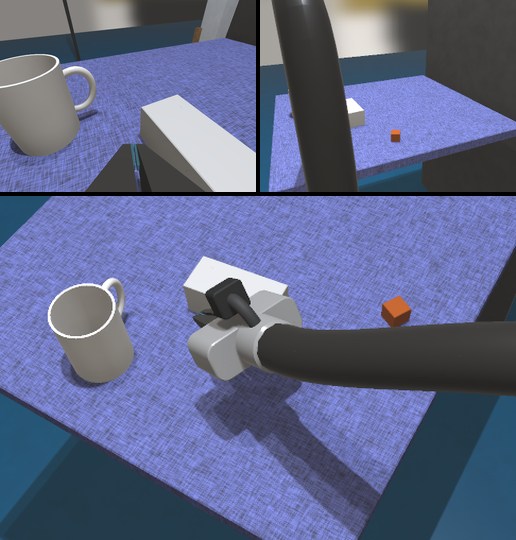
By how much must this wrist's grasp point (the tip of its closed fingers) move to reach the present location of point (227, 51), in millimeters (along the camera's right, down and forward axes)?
(311, -185, 320)

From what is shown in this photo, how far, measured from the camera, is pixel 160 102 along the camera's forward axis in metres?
0.166

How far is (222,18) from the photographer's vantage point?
149.0cm

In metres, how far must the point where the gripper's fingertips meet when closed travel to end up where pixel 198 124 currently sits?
0.068

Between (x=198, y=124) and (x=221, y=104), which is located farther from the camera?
(x=221, y=104)

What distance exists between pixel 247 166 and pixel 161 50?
16.34 inches

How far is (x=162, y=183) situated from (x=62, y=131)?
148mm

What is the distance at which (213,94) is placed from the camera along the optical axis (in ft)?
0.862

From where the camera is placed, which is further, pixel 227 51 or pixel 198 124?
pixel 227 51

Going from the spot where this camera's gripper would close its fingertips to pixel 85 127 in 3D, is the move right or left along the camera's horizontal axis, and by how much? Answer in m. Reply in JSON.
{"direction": "left", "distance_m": 0.068}

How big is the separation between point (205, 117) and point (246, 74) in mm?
269

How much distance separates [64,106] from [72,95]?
4.64 inches

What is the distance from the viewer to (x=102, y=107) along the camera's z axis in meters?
0.241

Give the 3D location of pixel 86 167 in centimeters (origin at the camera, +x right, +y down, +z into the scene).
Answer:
(-4.7, 8.1, 15.9)

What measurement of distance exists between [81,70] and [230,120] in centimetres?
22.6

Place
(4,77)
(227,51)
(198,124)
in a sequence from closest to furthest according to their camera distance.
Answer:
(198,124) → (4,77) → (227,51)

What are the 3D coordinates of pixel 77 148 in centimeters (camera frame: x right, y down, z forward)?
(-6.5, 6.7, 17.8)

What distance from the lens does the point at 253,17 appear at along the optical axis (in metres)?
0.479

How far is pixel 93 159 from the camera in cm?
16.6

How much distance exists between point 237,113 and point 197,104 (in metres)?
0.059

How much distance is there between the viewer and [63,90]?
15.9 cm

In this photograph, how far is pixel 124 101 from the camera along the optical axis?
0.828 ft

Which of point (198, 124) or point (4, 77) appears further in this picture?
point (4, 77)

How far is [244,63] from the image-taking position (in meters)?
0.367

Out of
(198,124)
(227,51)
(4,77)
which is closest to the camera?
(198,124)

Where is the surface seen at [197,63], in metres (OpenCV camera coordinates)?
(0.186, -0.086, 0.374)
